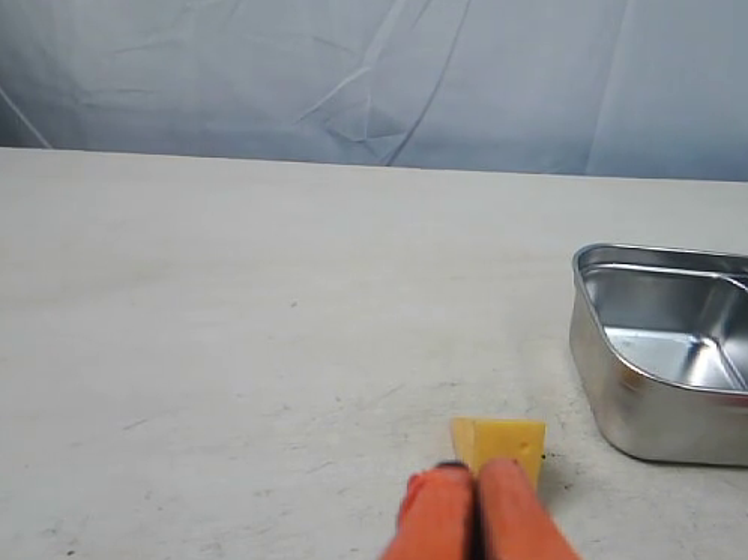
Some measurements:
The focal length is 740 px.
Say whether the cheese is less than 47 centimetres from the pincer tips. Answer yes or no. Yes
